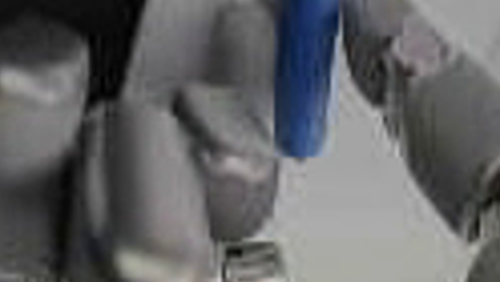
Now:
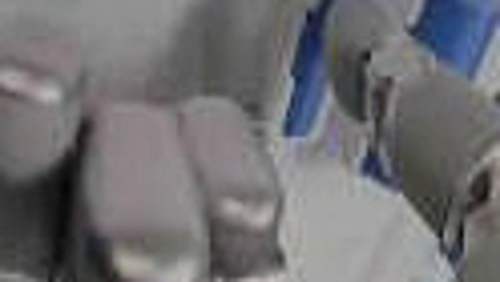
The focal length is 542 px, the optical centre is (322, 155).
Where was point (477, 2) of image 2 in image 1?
out of view
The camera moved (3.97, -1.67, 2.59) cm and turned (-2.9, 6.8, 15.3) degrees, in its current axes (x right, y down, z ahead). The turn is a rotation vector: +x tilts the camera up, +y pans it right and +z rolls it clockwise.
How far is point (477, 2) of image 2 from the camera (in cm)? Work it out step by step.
Same point in image 1: out of view, so can't triangulate
Estimated depth ≈ 15.7 cm
